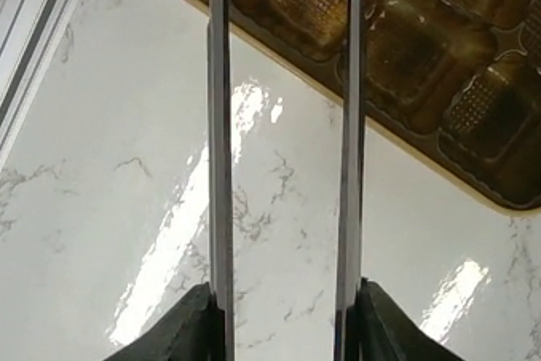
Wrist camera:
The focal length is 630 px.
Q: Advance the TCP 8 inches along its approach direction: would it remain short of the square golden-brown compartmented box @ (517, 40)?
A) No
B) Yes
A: A)
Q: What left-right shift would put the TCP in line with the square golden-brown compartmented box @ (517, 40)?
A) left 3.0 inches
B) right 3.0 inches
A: B)
